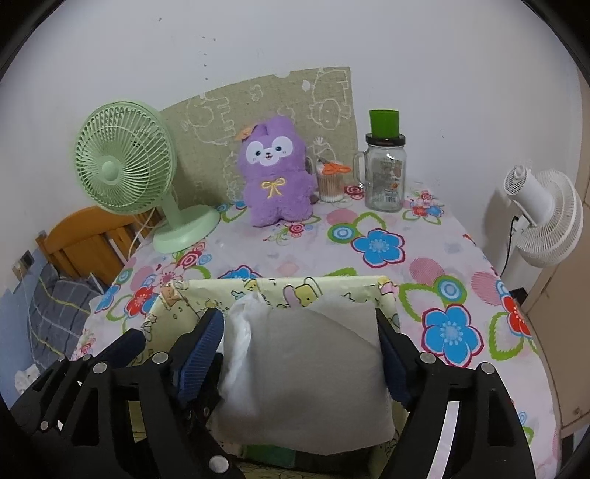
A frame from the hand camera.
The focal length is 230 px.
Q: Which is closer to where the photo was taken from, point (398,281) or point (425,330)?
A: point (425,330)
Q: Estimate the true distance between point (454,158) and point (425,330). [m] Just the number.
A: 0.482
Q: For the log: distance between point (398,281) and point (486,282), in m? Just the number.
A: 0.137
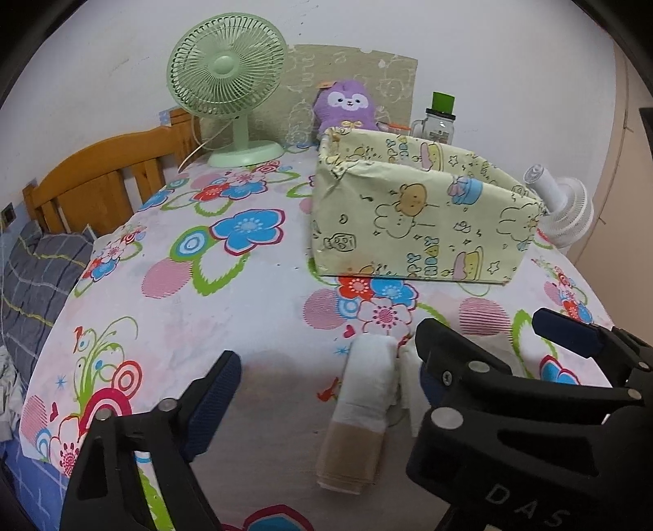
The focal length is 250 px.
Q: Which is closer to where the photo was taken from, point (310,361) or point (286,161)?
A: point (310,361)
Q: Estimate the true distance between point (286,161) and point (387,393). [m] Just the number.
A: 0.461
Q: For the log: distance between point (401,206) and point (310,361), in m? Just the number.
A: 0.116
